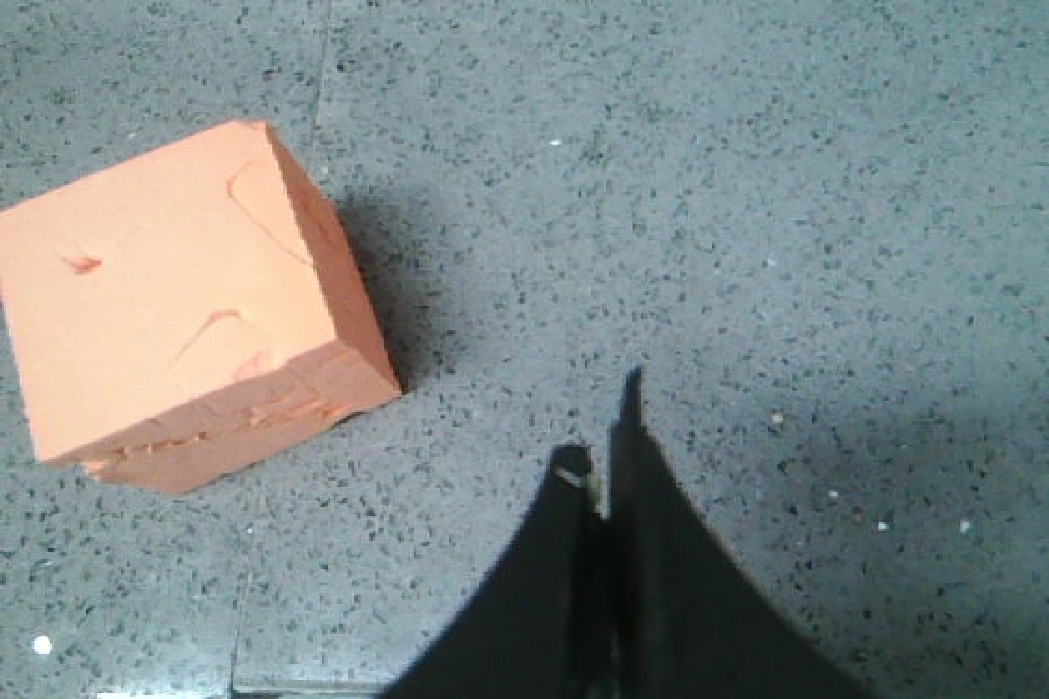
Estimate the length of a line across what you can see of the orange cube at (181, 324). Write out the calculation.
True size ≈ 8.0 cm
Edges: (119, 164), (238, 467)
Size in pixels = √((238 - 119)² + (467 - 164)²) = 326 px
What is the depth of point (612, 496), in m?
0.098
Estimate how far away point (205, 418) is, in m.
0.201
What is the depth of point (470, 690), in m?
0.066
